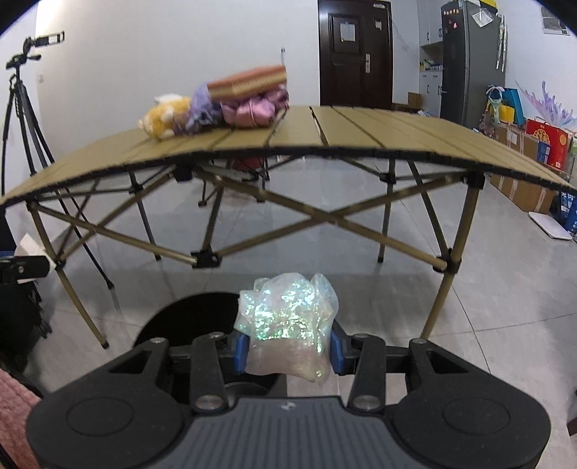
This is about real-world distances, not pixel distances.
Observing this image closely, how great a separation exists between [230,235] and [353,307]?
0.586 m

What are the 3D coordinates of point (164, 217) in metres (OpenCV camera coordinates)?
(-0.636, -0.222, 1.247)

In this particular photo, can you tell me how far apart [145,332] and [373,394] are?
1.242 feet

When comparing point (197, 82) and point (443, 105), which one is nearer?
point (197, 82)

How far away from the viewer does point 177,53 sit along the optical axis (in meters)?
1.410

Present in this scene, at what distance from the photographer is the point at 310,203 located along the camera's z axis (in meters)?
1.287

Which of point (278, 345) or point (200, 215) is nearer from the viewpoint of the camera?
point (278, 345)

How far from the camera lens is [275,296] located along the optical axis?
0.127m

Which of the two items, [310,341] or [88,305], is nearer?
[310,341]

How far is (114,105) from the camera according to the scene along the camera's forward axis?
1609mm

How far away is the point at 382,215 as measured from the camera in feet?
3.842

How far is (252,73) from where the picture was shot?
296 millimetres

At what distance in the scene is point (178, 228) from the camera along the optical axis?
1146 mm

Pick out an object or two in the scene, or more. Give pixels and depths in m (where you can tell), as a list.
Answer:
- white paper (31, 247)
- table (361, 130)
- black trash bin (180, 318): 0.400 m
- tripod (22, 108)

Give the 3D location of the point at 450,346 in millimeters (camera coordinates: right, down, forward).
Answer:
(427, 228, 594)

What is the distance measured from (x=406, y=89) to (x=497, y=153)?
4.170 metres

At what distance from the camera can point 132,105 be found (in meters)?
1.629

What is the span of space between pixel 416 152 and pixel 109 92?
8.139ft
